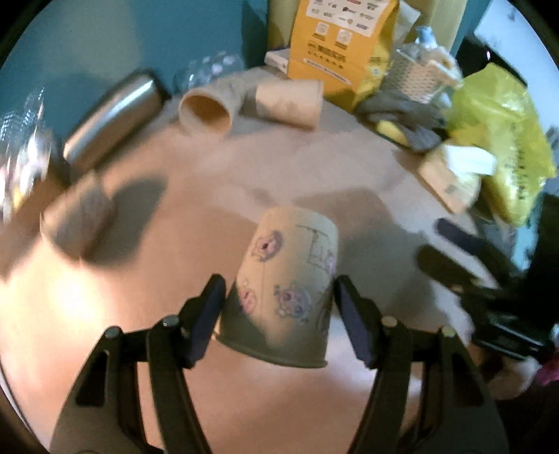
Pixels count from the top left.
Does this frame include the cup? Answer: yes
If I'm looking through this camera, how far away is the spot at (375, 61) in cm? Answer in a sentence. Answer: The distance between the lens and the spot at (375, 61) is 23.5 cm.
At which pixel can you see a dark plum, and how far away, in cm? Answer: I can't see the dark plum here.
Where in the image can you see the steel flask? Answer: (111, 118)
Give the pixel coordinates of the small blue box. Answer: I don't see a small blue box.
